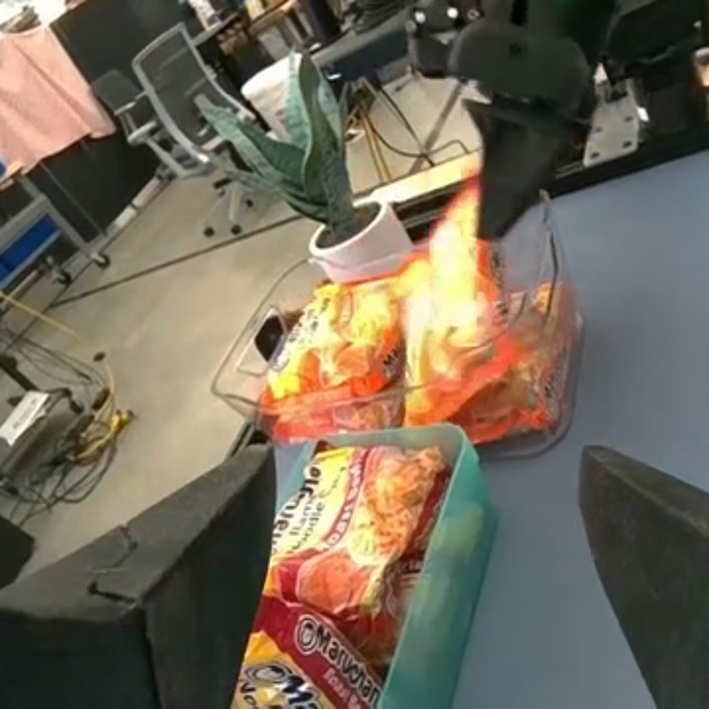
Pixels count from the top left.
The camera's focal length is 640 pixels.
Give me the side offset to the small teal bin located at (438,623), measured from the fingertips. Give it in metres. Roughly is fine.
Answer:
right 0.02m
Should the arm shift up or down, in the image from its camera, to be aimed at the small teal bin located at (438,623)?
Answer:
down
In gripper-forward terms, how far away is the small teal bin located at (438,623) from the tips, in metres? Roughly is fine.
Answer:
approx. 0.16m
